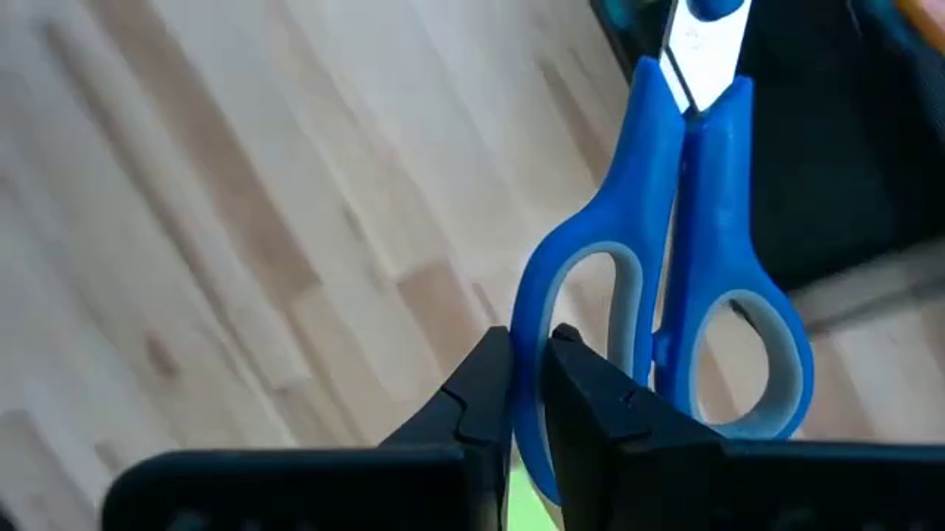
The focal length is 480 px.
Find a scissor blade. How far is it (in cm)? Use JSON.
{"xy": [700, 50], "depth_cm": 10.8}
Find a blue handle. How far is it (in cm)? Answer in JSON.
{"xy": [617, 226], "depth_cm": 10.3}
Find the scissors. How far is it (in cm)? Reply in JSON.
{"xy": [684, 145], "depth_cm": 11.0}
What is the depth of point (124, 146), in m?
0.305
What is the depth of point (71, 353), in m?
0.359
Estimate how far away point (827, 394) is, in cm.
26.2
